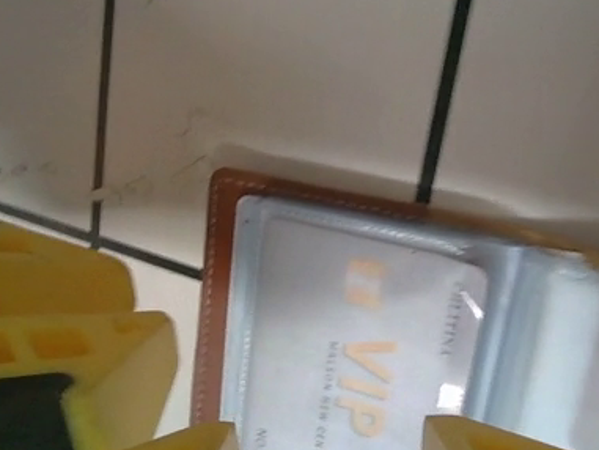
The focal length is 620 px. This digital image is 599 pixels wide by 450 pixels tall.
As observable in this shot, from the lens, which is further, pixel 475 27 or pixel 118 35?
pixel 118 35

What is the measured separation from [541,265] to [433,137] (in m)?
0.038

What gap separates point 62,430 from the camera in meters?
0.099

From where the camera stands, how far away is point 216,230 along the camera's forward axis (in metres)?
0.168

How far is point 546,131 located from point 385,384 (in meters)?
0.069

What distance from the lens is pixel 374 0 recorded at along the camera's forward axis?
0.145m

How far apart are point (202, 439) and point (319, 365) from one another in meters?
0.074

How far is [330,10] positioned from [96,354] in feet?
0.312

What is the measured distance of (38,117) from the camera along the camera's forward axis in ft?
0.648

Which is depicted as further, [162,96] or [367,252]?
[162,96]

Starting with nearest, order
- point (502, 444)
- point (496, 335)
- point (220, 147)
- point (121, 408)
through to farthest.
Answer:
point (502, 444) < point (121, 408) < point (496, 335) < point (220, 147)

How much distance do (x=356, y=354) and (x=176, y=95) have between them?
0.282 ft

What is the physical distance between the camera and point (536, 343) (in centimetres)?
13.3

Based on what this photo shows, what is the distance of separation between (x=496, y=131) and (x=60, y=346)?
10.1cm

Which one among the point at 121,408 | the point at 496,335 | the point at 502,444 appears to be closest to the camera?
the point at 502,444

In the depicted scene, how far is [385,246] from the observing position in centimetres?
14.1

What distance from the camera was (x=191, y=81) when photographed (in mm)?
171

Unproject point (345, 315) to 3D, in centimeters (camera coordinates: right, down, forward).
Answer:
(1.1, 2.2, 14.9)

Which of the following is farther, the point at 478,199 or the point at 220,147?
the point at 220,147

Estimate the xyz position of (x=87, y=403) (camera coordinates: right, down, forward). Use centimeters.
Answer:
(-3.4, 2.9, 10.0)

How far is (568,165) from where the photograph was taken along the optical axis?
13.3 centimetres

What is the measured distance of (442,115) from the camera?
0.143 metres

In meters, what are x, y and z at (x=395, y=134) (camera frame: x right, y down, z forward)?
(0.023, -0.022, 0.149)
